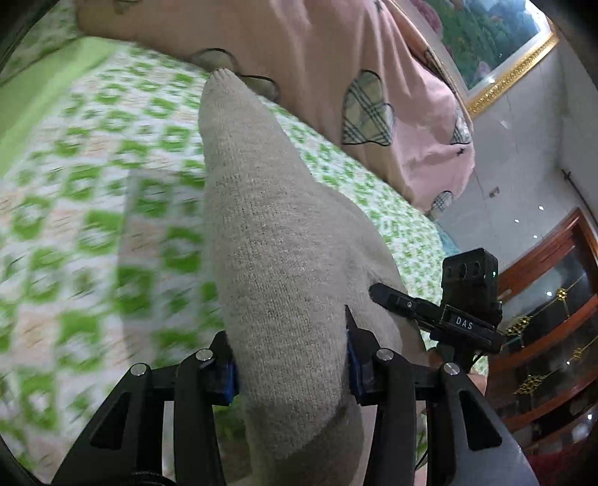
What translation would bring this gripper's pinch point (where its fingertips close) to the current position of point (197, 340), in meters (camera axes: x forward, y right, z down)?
(0.024, -0.073, 0.032)

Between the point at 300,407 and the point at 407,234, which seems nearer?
the point at 300,407

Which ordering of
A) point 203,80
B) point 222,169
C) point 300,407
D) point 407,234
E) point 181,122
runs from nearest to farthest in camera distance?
point 300,407, point 222,169, point 181,122, point 203,80, point 407,234

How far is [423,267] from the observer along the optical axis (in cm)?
52.8

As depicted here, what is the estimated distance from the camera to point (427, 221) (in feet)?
2.542

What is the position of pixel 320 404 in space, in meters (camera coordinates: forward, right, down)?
(0.072, 0.010, 0.057)

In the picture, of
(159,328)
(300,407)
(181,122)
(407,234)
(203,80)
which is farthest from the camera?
(407,234)

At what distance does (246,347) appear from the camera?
0.080m

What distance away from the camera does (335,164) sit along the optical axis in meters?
0.477

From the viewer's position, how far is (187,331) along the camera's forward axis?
0.503 feet

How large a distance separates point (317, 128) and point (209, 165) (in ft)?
1.415

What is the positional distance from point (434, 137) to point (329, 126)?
0.385m

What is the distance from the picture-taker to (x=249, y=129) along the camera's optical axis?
12.4 centimetres

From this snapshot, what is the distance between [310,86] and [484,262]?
42.2 cm

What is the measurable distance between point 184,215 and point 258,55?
1.110ft

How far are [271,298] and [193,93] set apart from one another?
35.9cm

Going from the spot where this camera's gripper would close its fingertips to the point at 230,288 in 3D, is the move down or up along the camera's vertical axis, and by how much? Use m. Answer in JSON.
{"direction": "up", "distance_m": 0.020}

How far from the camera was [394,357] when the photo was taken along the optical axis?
75 mm

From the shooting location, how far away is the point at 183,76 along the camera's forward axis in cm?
26.9

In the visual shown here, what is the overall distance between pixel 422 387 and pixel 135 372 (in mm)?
104

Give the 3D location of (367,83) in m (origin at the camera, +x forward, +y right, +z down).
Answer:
(0.377, 0.155, -0.355)

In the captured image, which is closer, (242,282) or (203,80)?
(242,282)

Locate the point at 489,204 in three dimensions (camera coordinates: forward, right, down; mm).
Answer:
(1165, 1374, -333)

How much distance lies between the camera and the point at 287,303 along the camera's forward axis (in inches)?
3.37

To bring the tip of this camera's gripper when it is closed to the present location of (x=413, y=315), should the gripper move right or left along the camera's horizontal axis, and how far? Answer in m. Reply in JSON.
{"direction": "right", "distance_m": 0.102}

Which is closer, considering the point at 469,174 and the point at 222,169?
the point at 222,169

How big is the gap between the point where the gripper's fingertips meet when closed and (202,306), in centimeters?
8.4
